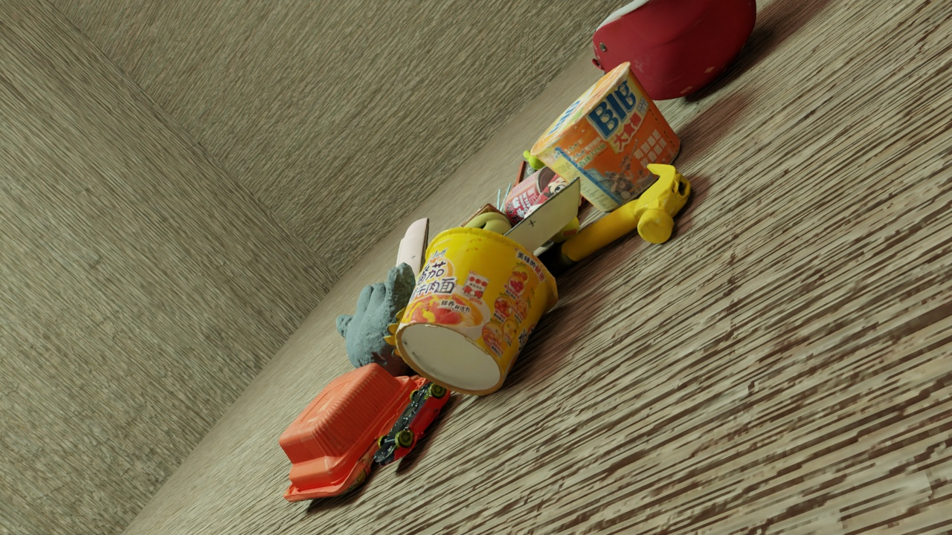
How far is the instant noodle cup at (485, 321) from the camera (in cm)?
65.0
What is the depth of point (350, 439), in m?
0.768
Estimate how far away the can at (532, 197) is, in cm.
98.8
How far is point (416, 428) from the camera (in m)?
0.674
